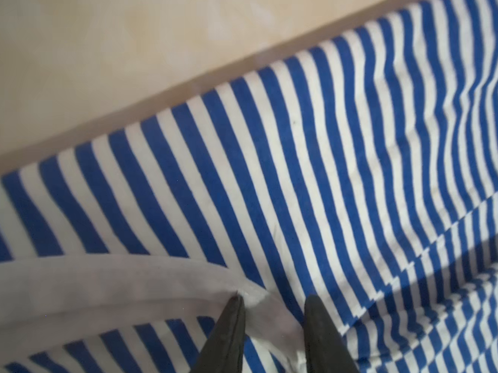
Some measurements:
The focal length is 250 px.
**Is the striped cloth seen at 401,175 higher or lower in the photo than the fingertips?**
Higher.

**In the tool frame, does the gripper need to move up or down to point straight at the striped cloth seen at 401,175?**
Up.

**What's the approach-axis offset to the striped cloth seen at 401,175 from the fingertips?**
1.3 in.

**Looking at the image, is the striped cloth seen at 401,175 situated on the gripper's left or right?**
Right.

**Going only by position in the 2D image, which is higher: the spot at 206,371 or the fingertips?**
The fingertips.

